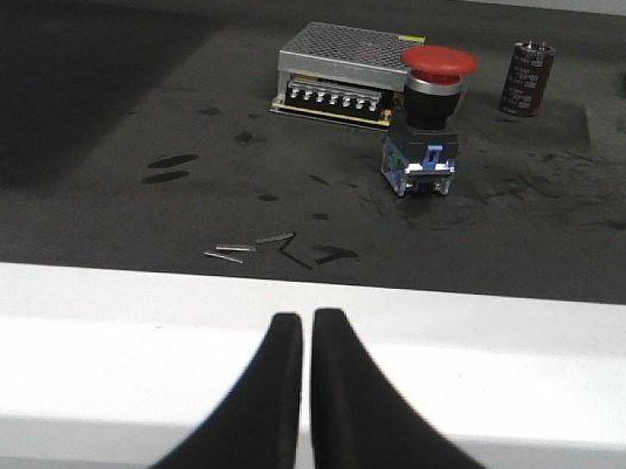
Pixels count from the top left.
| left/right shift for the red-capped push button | 2.7 inches right. |
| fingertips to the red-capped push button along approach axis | 7.7 inches. |
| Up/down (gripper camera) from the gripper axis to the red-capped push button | Up. |
